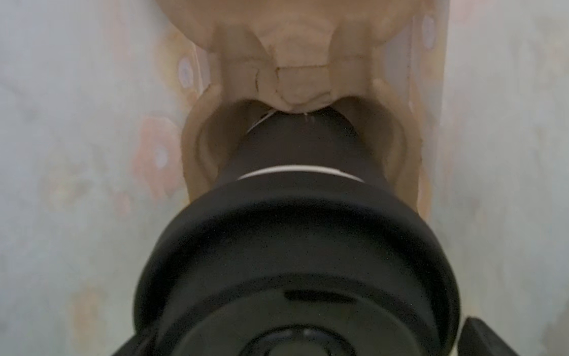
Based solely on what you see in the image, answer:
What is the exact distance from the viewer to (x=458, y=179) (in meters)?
0.196

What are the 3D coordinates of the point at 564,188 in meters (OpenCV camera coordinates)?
(0.170, 0.006, 0.194)

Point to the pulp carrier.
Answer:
(285, 8)

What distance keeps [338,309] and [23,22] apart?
200 mm

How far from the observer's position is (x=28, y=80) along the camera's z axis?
19.1 centimetres

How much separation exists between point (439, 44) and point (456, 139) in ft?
0.172

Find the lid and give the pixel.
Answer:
[296,251]

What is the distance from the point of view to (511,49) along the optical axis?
159 millimetres

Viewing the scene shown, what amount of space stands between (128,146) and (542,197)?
0.813 feet

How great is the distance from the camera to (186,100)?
0.187m

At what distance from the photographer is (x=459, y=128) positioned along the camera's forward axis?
0.595ft

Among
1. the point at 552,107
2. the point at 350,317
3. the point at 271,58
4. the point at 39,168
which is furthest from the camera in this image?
the point at 39,168

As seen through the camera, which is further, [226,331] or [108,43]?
[108,43]

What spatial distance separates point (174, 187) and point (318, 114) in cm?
11.0

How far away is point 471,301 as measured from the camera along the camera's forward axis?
0.236 metres

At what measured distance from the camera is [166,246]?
8.5 centimetres

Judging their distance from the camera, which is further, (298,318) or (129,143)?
(129,143)

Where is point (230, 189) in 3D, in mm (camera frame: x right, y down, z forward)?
(-13, 2, 86)

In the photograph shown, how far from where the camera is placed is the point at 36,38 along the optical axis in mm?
179
